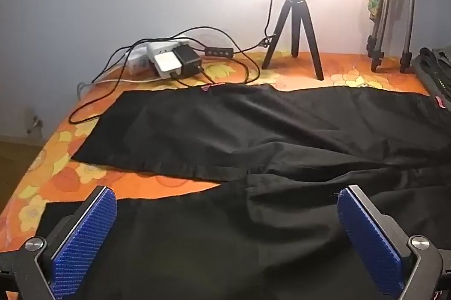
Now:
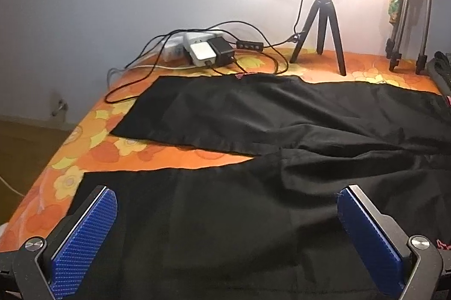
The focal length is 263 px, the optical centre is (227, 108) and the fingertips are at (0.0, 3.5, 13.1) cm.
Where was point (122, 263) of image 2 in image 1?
out of view
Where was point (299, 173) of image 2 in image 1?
[267, 202]
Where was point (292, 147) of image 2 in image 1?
[260, 172]
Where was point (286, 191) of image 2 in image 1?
[252, 224]
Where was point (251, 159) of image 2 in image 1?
[215, 186]
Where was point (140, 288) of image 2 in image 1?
out of view
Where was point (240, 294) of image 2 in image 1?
out of view
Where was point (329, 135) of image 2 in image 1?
[302, 155]
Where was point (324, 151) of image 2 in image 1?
[296, 174]
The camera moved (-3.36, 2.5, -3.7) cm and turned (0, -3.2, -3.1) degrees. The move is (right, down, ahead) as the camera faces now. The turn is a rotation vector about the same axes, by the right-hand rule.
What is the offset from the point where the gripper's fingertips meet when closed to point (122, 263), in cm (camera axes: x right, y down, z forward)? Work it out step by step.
Match in image 1: out of view, so can't triangulate
Depth ~ 22.4 cm
Right of the camera ~ -11.0 cm
Down from the camera ~ 16.2 cm
Offset = (right, down, depth) - fingertips = (-11.0, 16.2, 22.4) - (0.0, 3.5, 13.1) = (-11.0, 12.7, 9.3) cm
Would the fingertips close on that exact spot? no
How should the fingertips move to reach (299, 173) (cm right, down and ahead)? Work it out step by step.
Match in image 1: (267, 202)
Lens distortion: too large to triangulate
Depth ~ 29.5 cm
Right of the camera ~ 8.4 cm
Down from the camera ~ 7.6 cm
Offset = (right, down, depth) - fingertips = (8.4, 7.6, 29.5) - (0.0, 3.5, 13.1) = (8.4, 4.1, 16.4) cm
Would the fingertips close on that exact spot? no
